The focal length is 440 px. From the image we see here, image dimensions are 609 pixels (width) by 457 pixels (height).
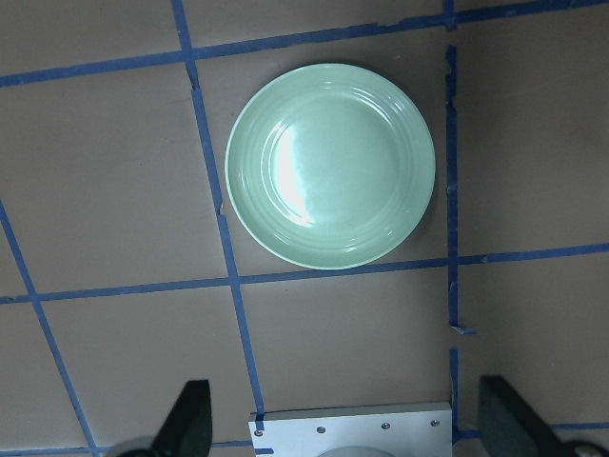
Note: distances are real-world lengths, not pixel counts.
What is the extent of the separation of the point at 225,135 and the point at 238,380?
0.982 ft

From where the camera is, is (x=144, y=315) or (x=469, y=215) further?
(x=144, y=315)

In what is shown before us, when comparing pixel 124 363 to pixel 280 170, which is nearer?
pixel 280 170

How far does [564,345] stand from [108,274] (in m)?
0.53

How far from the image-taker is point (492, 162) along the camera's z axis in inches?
16.99

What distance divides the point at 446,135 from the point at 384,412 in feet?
1.10

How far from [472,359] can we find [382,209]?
0.22 meters

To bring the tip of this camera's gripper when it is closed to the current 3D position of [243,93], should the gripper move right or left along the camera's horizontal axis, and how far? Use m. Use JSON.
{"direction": "left", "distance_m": 0.073}

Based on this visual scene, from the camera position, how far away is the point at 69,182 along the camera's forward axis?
1.519 ft

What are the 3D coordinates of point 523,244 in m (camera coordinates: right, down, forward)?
(0.226, 0.014, 0.461)

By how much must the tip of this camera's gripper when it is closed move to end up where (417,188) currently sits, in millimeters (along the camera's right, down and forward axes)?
(96, -98, 274)

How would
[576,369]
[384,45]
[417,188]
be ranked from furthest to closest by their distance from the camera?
[576,369] > [417,188] > [384,45]

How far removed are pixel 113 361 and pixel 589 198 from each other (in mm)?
565

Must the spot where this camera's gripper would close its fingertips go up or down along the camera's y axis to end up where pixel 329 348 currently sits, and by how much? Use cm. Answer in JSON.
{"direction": "down", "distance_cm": 8.3}

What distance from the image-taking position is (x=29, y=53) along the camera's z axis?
418 mm

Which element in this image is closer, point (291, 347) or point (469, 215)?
point (469, 215)

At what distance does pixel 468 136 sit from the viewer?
1.390ft

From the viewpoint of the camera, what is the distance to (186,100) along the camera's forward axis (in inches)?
16.77

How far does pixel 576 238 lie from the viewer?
0.46 m

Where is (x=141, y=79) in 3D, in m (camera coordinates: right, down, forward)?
(-0.158, -0.144, 0.421)

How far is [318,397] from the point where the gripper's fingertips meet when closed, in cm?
41.6

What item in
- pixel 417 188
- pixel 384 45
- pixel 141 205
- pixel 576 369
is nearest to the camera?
pixel 384 45

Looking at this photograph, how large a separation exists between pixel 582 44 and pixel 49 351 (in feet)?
2.18

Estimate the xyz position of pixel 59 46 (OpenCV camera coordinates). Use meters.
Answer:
(-0.233, -0.173, 0.414)

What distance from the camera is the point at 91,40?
410mm

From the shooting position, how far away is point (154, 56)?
41.3 cm

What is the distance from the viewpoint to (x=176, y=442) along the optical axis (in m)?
0.11
